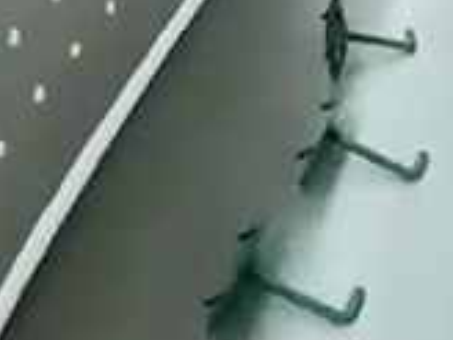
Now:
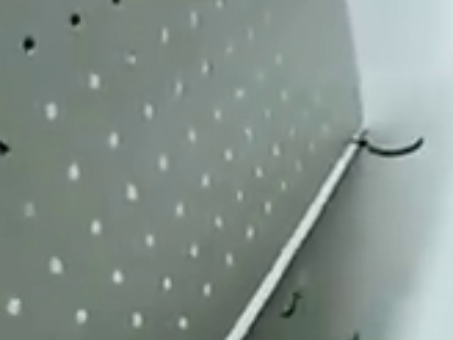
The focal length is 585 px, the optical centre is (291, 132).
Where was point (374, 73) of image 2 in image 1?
out of view
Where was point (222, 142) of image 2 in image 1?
out of view
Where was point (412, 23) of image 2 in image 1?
out of view
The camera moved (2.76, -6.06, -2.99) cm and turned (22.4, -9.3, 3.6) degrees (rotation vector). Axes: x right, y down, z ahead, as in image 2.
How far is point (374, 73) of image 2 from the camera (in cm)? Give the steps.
In image 1: out of view, so can't triangulate
Estimated depth ≈ 65.8 cm
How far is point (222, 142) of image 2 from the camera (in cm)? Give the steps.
In image 1: out of view, so can't triangulate
Estimated depth ≈ 31.3 cm
